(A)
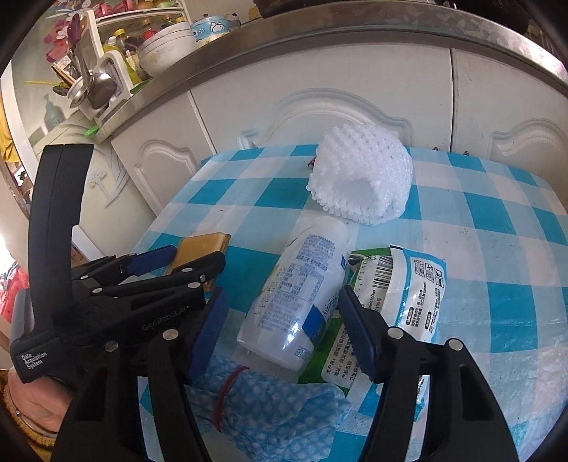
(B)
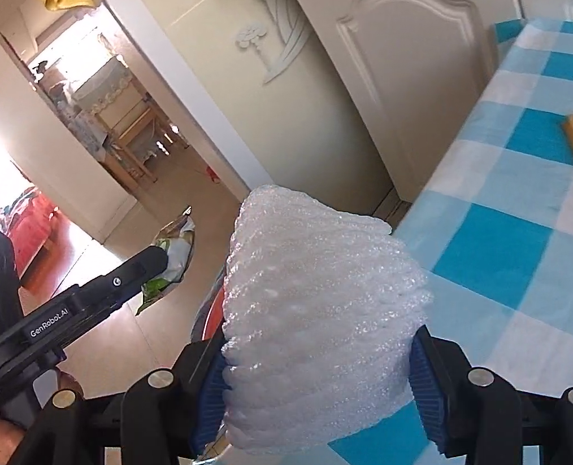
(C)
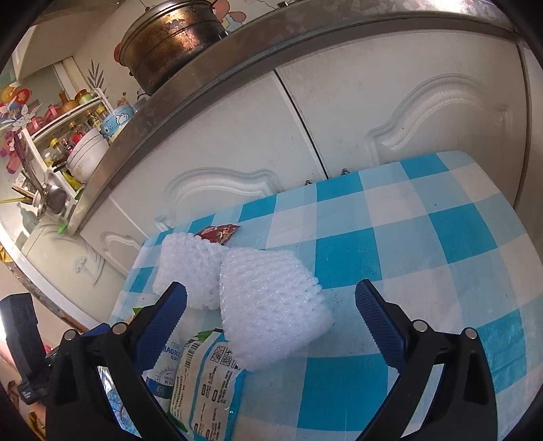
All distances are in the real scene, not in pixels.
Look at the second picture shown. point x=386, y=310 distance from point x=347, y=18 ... 577mm
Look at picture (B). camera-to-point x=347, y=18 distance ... 515mm
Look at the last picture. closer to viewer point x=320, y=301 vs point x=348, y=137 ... point x=320, y=301
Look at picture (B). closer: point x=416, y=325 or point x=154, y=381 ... point x=154, y=381
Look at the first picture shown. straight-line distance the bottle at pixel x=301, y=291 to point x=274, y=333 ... 25mm
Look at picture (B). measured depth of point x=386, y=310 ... 102mm
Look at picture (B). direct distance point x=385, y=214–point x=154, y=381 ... 962mm
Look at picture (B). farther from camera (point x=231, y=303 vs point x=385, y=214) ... point x=385, y=214
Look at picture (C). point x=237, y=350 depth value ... 105mm
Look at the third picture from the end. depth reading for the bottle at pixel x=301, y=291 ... 106mm
